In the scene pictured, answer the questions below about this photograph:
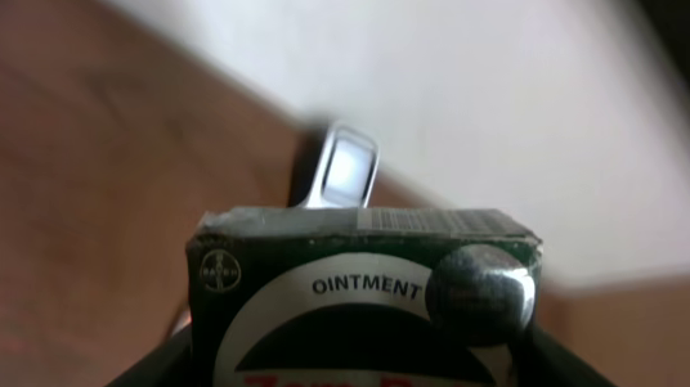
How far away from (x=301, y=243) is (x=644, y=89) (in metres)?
0.534

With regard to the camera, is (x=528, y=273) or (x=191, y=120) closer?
(x=528, y=273)

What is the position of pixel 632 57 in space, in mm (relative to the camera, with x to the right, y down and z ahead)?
(299, -142, 426)

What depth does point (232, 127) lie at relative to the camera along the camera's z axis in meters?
0.528

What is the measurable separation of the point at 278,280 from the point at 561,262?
95.8 cm

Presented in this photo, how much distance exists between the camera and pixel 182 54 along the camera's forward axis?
0.506 m

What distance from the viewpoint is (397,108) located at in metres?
0.543

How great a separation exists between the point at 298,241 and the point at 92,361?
0.393m

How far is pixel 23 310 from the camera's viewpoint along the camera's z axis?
1.131ft

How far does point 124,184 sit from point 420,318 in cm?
42.7

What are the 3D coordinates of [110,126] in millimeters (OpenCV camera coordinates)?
(-241, -69, 429)

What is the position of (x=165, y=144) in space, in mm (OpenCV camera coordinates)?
(-199, -54, 463)

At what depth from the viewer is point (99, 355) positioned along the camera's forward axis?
372 mm

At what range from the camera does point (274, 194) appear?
1.792 ft

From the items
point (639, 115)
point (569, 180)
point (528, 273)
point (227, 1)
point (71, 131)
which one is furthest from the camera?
point (569, 180)

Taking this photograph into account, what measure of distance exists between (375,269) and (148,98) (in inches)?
18.47

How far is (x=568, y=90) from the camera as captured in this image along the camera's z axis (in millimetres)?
474

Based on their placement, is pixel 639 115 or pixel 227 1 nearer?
pixel 227 1

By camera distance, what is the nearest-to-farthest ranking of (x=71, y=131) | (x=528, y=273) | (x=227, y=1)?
(x=528, y=273) < (x=71, y=131) < (x=227, y=1)

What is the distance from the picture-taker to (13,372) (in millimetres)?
331

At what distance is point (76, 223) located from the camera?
386 mm

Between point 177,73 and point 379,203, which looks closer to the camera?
point 177,73

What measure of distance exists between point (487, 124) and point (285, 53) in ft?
0.890
